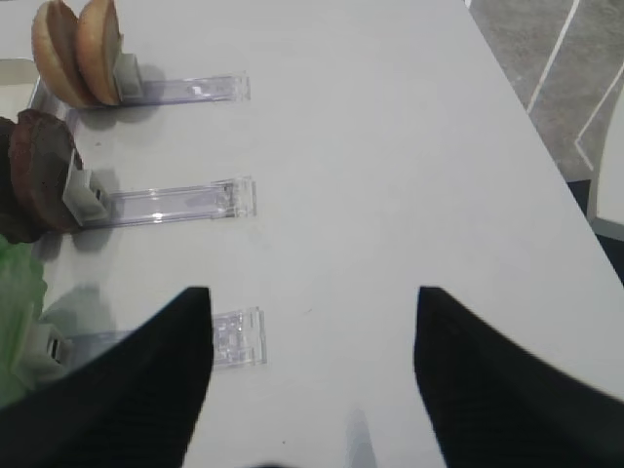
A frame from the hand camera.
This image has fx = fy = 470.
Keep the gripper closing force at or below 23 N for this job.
For this image, determine the depth of the spot at 277,259.
Answer:
33.7 cm
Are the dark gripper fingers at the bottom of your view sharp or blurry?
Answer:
Blurry
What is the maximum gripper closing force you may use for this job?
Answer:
The maximum gripper closing force is 23 N.
What depth would a depth sensor at the camera report for the patties at 39,171?
Answer:
28.4 cm
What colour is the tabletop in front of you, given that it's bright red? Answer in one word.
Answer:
White
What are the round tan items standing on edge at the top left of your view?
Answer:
They look like burger bun halves.
Depth reading at the spot at 241,245?
Answer:
34.3 cm
